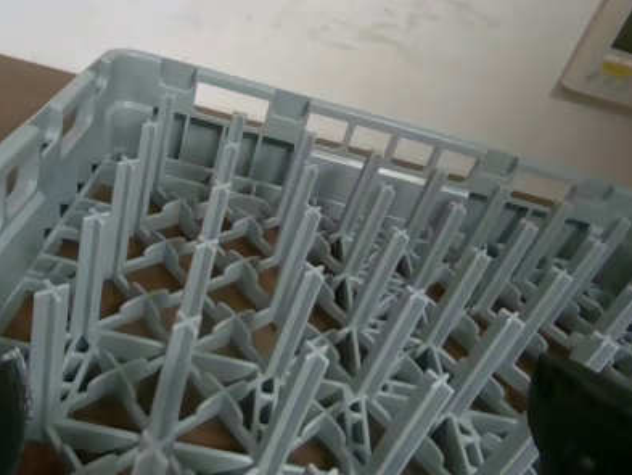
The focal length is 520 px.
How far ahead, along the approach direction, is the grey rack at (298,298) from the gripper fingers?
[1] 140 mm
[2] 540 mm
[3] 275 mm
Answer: 1
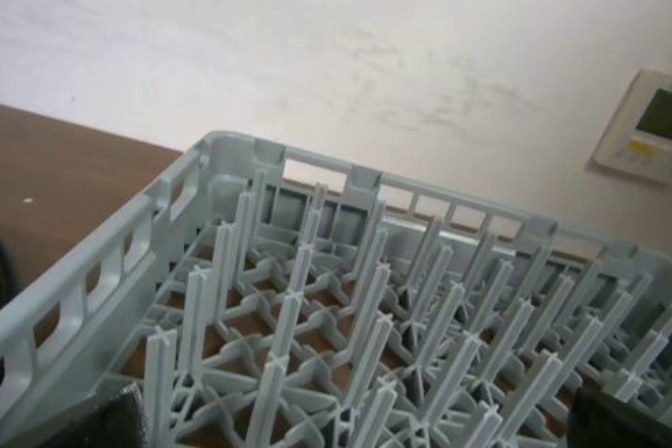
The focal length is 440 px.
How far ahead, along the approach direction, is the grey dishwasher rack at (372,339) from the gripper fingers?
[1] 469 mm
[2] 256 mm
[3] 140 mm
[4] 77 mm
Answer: 3
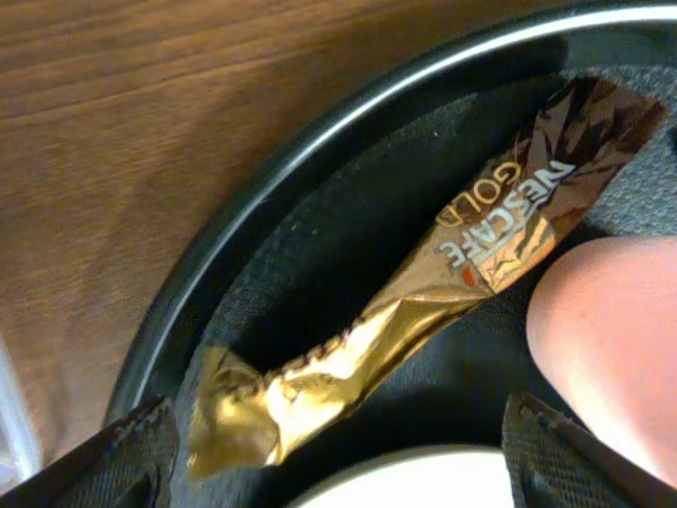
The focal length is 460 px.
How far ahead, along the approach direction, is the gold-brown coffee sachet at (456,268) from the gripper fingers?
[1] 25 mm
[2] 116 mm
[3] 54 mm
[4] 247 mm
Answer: 3
